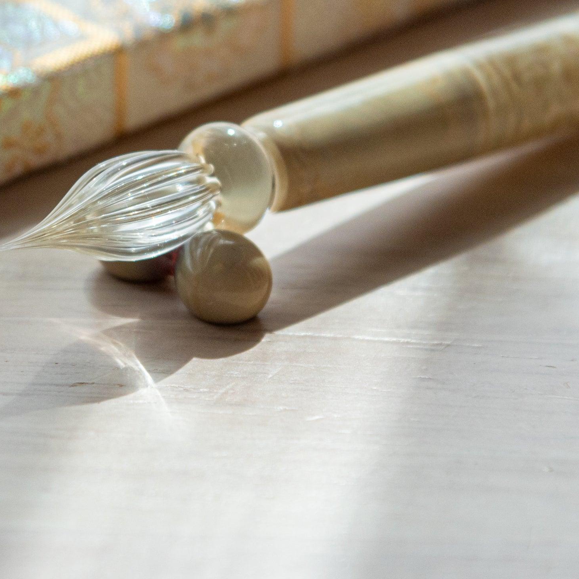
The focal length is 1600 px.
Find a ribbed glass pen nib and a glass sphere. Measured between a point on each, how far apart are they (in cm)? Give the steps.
Ribbed glass pen nib: at (129, 208), depth: about 16.0 cm
Glass sphere: at (234, 173), depth: about 16.4 cm
Difference across the image: about 1.1 cm
Depth difference = 16.4 - 16.0 = 0.4 cm
Straight-line distance = sqrt(difference across the image^2 + depth difference^2) = sqrt(1.1^2 + 0.4^2) = 1.2 cm
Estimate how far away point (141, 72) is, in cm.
19.5
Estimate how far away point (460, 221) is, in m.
0.183
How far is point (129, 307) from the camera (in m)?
0.165
